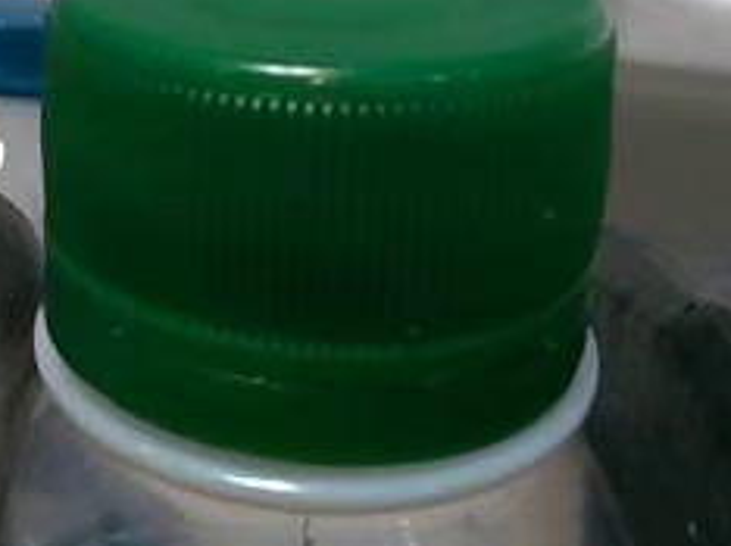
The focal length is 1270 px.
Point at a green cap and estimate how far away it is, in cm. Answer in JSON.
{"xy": [323, 176], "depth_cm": 6.0}
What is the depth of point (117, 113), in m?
0.06
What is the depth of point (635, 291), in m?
0.08
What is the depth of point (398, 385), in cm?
6.4
